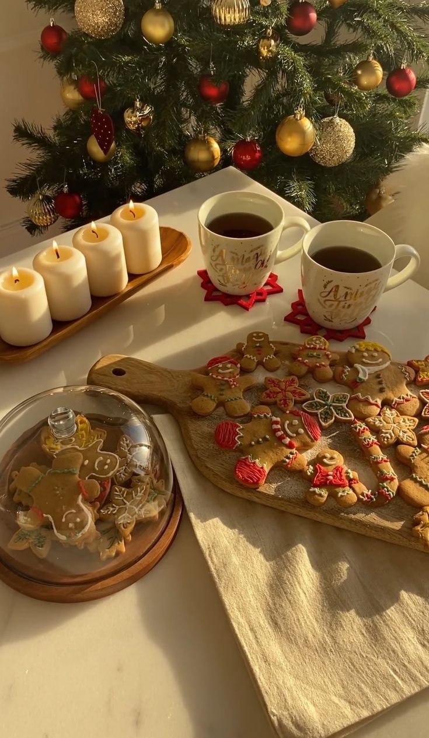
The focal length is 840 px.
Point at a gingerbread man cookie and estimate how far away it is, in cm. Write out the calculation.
Location: (268, 443)
Endpoints: (222, 448), (320, 430)
Size in the image = sqrt((320 - 222)**2 + (448 - 430)**2) = 100 px
Actual size ~ 9.6 cm
Distance = focal length * actual size / size in the image = 840 * 9.6 / 100 = 80.6 cm
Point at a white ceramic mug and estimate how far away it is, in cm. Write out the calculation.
Location: (350, 287)
Endpoints: (307, 309), (391, 240)
Size in the image = sqrt((391 - 307)**2 + (309 - 240)**2) = 109 px
Actual size ~ 12.1 cm
Distance = focal length * actual size / size in the image = 840 * 12.1 / 109 = 93.2 cm
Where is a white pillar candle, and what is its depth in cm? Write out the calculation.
Location: (64, 281)
Endpoints: (53, 241), (75, 319)
Size in the image = sqrt((75 - 53)**2 + (319 - 241)**2) = 81 px
Actual size ~ 9.0 cm
Distance = focal length * actual size / size in the image = 840 * 9.0 / 81 = 93.3 cm
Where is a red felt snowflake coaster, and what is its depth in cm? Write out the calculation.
Location: (314, 329)
Endpoints: (288, 313), (364, 337)
Size in the image = sqrt((364 - 288)**2 + (337 - 313)**2) = 80 px
Actual size ~ 9.1 cm
Distance = focal length * actual size / size in the image = 840 * 9.1 / 80 = 95.5 cm
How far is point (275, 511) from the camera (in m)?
0.78
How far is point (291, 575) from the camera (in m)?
0.74
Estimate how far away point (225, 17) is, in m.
1.07
